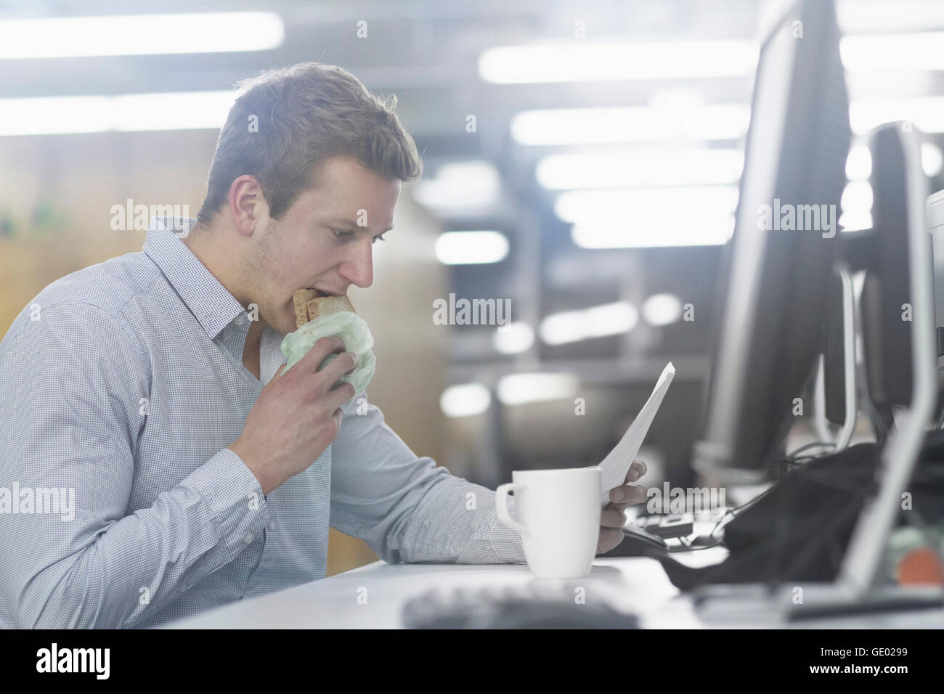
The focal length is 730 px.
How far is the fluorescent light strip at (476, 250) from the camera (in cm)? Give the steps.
Opposite edges: (434, 249), (509, 246)
Actual size ≈ 28.5 cm
Size in the image = √((509 − 434)² + (249 − 246)²) = 75 px
Depth = focal length × actual size / size in the image = 730 × 28.5 / 75 = 277.4 cm
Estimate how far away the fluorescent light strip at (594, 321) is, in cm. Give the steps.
Opposite edges: (539, 332), (638, 315)
Actual size ≈ 37.6 cm
Size in the image = √((638 − 539)² + (332 − 315)²) = 100 px
Depth = focal length × actual size / size in the image = 730 × 37.6 / 100 = 274.5 cm
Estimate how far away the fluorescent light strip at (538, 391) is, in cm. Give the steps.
Opposite edges: (496, 391), (578, 383)
Actual size ≈ 30.9 cm
Size in the image = √((578 − 496)² + (391 − 383)²) = 82 px
Depth = focal length × actual size / size in the image = 730 × 30.9 / 82 = 275.1 cm
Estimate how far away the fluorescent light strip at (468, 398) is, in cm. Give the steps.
Opposite edges: (439, 403), (490, 397)
Actual size ≈ 19.3 cm
Size in the image = √((490 − 439)² + (403 − 397)²) = 51 px
Depth = focal length × actual size / size in the image = 730 × 19.3 / 51 = 276.3 cm
